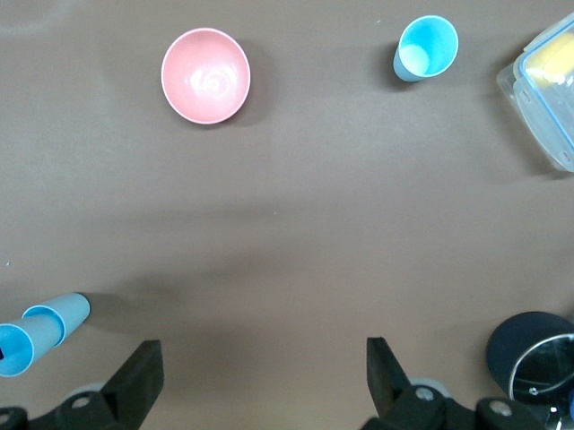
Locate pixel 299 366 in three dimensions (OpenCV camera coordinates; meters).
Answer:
(0.018, 0.275, 0.631)

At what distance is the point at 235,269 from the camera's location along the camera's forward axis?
1.999 feet

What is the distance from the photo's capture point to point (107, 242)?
621 mm

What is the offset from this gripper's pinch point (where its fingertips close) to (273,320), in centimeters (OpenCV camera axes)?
(-1.8, 12.6, 45.6)

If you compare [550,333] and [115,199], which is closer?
[550,333]

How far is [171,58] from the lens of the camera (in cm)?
51.4

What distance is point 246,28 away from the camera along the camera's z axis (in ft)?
1.775

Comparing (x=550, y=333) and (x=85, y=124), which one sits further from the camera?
(x=85, y=124)

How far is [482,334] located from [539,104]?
1.241ft

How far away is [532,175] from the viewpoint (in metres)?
0.543

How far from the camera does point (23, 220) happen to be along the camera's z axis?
2.056 ft

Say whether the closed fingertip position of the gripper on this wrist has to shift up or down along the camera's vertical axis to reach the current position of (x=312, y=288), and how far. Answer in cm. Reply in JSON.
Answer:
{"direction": "down", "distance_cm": 6.5}

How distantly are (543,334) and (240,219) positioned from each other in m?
0.503

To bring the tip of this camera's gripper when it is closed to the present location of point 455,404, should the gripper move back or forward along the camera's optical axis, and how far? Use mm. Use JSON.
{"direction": "back", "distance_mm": 58}

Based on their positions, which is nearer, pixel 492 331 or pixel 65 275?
pixel 492 331

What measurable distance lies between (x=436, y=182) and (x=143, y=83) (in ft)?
1.654

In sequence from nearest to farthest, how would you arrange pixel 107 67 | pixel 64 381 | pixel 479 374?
pixel 107 67, pixel 479 374, pixel 64 381

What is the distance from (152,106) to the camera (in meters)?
0.574

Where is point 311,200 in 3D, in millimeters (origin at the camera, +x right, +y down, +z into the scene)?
(37, -27, 578)

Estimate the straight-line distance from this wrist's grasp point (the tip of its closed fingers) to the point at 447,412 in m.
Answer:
0.086

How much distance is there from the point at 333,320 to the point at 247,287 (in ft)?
0.533

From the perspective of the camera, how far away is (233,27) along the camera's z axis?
542mm

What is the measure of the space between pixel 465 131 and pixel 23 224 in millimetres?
781

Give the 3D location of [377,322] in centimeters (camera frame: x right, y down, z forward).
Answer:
(15.4, 18.6, 60.5)

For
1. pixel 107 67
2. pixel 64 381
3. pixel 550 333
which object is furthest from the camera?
pixel 64 381

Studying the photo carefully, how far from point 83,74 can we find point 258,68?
0.296m

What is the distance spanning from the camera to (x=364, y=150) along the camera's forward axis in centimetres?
55.8
